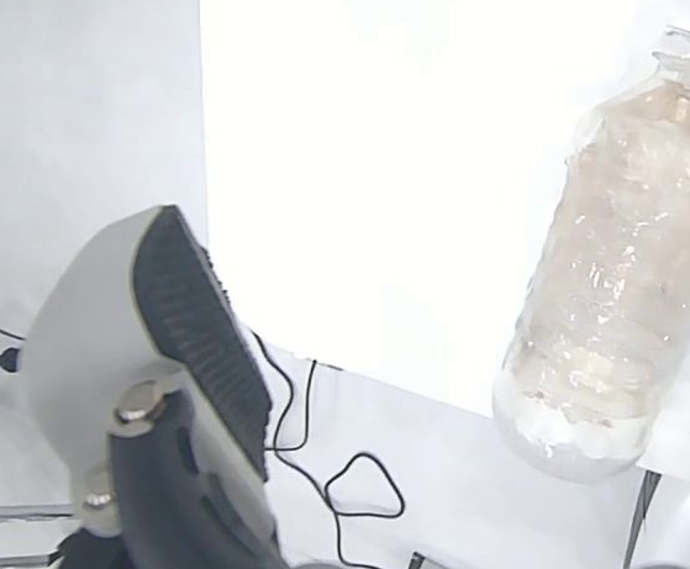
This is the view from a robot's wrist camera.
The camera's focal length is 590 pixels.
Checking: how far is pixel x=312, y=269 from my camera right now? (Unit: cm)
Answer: Approx. 32.7 cm
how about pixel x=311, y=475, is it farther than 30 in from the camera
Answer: Yes
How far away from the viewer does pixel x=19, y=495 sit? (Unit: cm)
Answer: Approx. 200.0 cm
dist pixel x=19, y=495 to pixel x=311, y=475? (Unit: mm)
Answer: Approx. 1110 mm
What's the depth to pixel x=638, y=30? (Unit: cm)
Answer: Approx. 19.7 cm
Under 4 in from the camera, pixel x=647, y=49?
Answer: No
